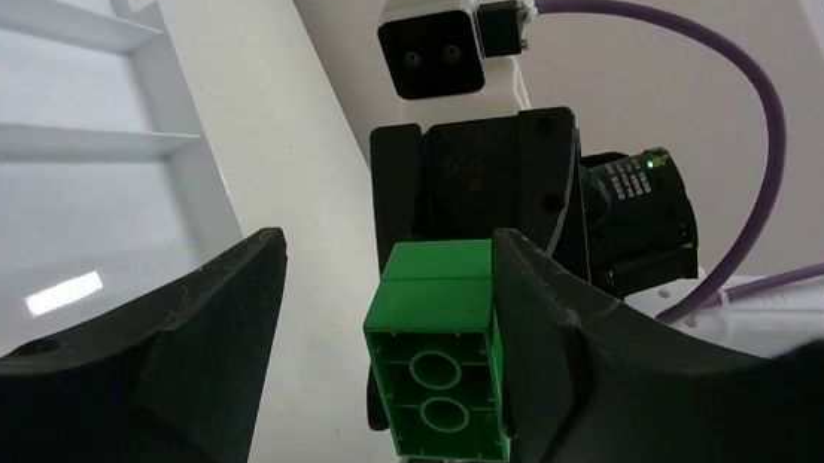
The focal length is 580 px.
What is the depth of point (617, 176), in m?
0.294
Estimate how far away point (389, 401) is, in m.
0.153
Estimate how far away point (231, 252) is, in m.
0.123
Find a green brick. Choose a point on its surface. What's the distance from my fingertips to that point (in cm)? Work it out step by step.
Where the fingertips would meet: at (394, 238), depth: about 14.9 cm
Green brick: at (432, 337), depth: about 14.7 cm
Ahead = object depth - fingertip depth = 14.7 - 14.9 = -0.2 cm
Right of the fingertips: about 1.0 cm
Down from the fingertips: about 2.5 cm
Total distance = sqrt(ahead^2 + right^2 + down^2) = sqrt((-0.2)^2 + 1.0^2 + 2.5^2) = 2.7 cm
